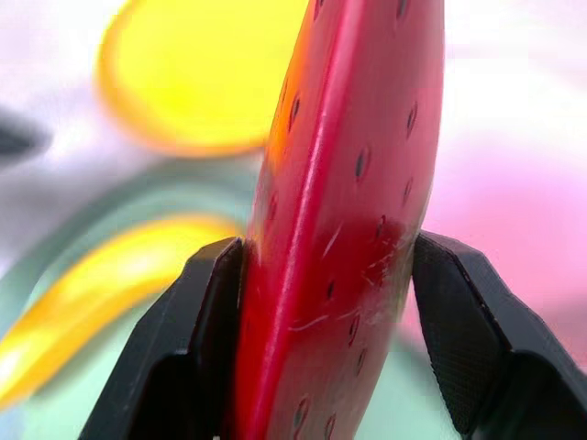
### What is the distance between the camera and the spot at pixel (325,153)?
The spot at pixel (325,153) sits about 59 mm away.

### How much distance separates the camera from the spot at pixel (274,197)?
70 mm, roughly.

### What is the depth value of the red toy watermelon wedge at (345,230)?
Its depth is about 67 mm.

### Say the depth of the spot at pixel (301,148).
I'd say 64 mm.

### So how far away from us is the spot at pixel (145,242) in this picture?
I'd say 192 mm.

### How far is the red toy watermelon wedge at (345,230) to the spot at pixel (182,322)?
About 33 mm, straight-line.

